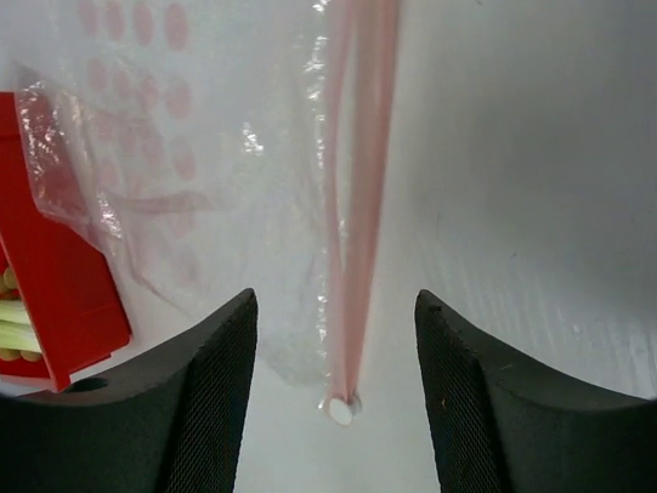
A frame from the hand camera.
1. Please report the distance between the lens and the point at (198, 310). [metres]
0.396m
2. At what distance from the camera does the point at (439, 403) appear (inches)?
4.3in
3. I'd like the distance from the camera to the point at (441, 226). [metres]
0.218m
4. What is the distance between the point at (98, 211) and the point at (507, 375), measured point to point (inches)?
18.2in
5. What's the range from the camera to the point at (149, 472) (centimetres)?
6.7cm
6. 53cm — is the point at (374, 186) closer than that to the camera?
Yes
